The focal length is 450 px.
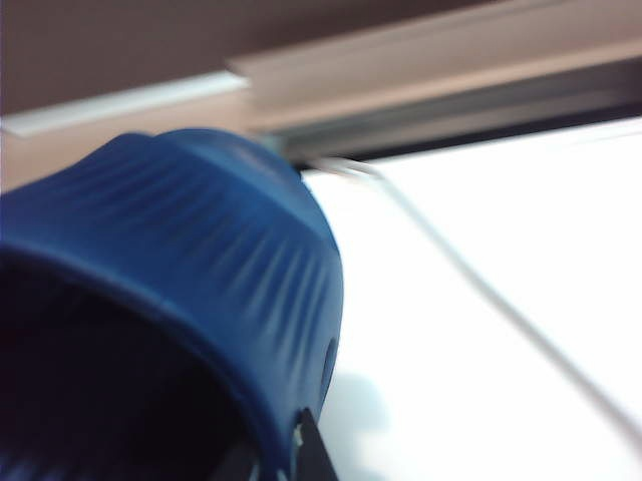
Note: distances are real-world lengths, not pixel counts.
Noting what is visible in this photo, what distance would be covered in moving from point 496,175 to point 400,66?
136 millimetres

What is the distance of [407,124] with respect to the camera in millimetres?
391

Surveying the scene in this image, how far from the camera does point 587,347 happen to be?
257 mm

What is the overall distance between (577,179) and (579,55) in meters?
0.134

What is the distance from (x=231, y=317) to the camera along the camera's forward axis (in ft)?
0.285

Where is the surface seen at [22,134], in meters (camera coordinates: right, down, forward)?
(-0.351, -0.120, 0.528)

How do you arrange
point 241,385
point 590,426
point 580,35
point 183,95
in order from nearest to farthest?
point 241,385, point 590,426, point 580,35, point 183,95

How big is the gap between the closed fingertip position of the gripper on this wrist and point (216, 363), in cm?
2.4

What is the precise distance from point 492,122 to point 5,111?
50.4cm

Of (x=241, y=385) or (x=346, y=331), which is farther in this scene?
(x=346, y=331)

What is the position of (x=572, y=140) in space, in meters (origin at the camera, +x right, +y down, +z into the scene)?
(0.181, -0.073, 0.339)

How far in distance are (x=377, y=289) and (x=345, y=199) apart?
0.277ft

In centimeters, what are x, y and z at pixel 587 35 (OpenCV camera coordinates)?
(21.3, -16.6, 37.3)

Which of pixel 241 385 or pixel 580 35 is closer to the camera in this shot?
pixel 241 385

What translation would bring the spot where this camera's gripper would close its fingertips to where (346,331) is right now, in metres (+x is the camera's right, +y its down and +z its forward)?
(0.022, 0.022, 0.199)

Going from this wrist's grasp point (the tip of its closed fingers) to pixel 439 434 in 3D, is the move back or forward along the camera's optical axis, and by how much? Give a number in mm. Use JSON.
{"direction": "forward", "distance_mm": 154}

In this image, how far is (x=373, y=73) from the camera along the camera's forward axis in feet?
1.333

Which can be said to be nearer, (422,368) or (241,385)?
(241,385)

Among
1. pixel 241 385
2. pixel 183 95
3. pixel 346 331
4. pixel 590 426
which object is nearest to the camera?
pixel 241 385

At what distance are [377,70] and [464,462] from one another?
314 mm

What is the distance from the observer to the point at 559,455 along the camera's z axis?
0.232m

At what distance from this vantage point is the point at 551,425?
0.241m

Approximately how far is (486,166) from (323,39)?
0.191 m

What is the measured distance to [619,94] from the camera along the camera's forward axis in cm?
35.2

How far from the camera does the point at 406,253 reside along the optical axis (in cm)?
31.8

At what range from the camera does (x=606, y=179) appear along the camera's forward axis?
1.028 feet

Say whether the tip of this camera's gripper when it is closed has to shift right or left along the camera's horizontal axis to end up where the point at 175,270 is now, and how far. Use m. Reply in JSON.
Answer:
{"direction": "left", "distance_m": 0.019}
